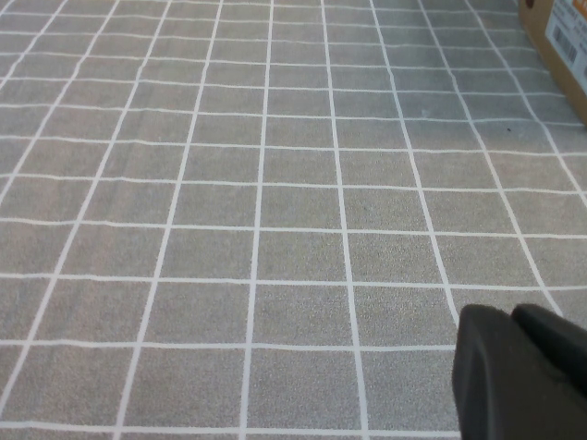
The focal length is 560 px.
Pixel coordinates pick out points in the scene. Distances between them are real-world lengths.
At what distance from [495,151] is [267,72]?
0.181m

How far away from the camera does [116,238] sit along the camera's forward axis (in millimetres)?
295

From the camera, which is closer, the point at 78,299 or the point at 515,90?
the point at 78,299

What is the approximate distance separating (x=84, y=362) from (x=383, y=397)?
12.7 centimetres

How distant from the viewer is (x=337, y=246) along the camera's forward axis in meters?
0.297

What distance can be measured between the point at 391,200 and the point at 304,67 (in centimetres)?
16.8

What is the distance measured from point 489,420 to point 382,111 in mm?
343

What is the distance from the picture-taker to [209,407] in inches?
8.87

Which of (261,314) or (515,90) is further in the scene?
(515,90)

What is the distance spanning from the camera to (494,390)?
0.272 feet

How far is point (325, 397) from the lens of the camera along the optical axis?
230mm

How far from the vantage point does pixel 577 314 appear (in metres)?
0.268

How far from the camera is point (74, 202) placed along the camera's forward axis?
1.036 ft

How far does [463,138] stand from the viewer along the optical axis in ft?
1.244

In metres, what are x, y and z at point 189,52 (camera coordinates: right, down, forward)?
(-0.084, -0.136, 0.459)

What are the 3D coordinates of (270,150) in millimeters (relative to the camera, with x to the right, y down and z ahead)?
(-15, -45, 362)

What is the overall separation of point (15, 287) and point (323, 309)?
0.482ft

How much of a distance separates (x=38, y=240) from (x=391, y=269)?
0.601 ft

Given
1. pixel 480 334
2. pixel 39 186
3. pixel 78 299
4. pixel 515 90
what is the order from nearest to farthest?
pixel 480 334 < pixel 78 299 < pixel 39 186 < pixel 515 90

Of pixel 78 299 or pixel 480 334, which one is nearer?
pixel 480 334

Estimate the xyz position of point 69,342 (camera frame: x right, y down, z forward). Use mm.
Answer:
(-98, 54, 246)

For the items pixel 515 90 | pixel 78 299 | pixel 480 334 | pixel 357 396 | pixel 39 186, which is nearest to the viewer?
pixel 480 334

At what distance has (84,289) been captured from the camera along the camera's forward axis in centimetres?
26.9
